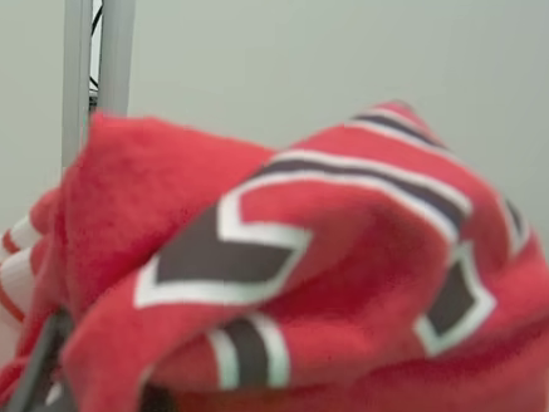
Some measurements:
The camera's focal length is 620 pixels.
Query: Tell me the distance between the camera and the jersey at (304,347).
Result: About 7.7 cm.
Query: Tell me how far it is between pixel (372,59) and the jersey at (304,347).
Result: About 80.3 cm.
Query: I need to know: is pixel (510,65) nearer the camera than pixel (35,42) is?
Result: No.
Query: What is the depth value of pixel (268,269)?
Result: About 7.3 cm.
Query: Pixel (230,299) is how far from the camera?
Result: About 7.2 cm.
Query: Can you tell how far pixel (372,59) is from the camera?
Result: About 84.9 cm.
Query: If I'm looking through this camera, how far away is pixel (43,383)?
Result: About 7.9 cm.
